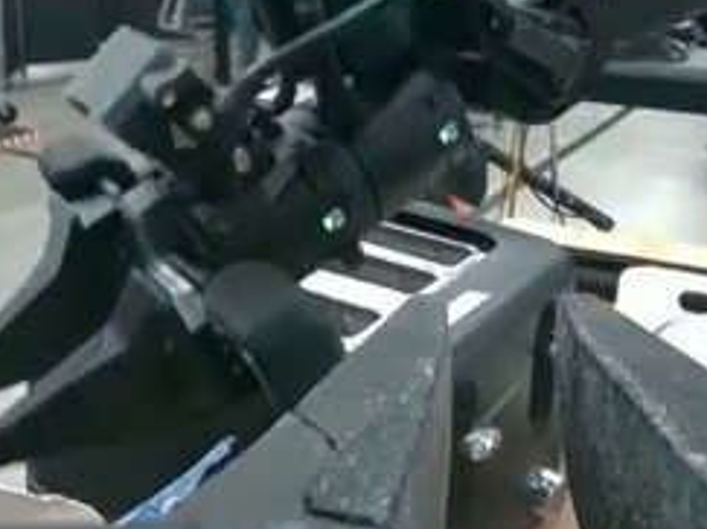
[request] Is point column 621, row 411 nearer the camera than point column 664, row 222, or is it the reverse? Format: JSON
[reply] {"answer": "point column 621, row 411"}
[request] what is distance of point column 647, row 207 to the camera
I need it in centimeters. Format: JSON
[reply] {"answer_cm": 341.0}
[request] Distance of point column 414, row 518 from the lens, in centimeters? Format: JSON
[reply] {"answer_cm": 6.7}
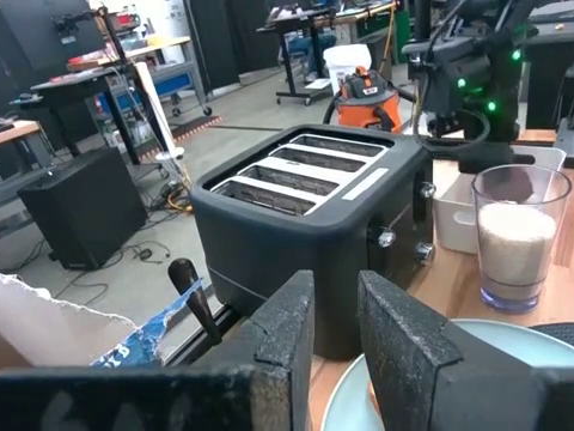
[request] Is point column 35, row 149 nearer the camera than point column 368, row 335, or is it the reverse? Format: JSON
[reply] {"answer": "point column 368, row 335"}
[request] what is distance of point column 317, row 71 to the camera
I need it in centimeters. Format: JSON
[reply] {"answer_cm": 468.3}
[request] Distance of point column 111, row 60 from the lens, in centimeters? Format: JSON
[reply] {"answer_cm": 294.5}
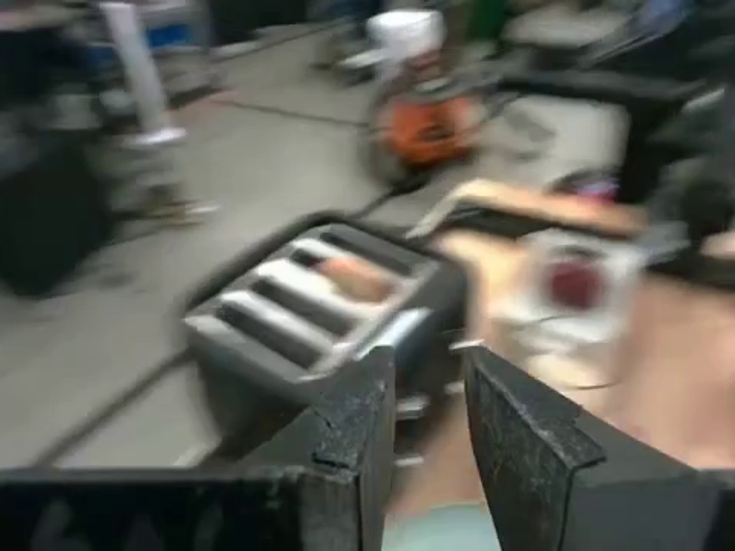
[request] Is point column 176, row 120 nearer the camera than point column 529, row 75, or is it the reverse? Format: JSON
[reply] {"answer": "point column 529, row 75"}
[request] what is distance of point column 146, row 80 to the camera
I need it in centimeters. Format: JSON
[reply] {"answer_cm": 329.1}
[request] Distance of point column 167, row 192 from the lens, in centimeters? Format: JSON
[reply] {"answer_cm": 292.9}
